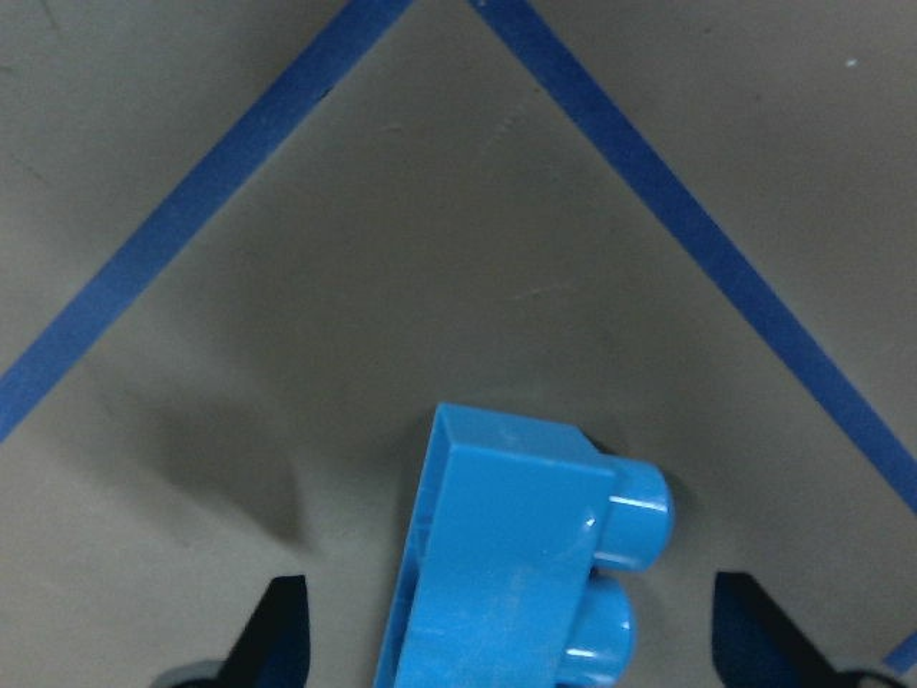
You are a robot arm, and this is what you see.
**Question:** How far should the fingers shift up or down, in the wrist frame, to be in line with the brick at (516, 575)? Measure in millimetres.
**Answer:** It's 10 millimetres up.

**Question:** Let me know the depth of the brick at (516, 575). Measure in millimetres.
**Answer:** The brick at (516, 575) sits about 143 millimetres away.

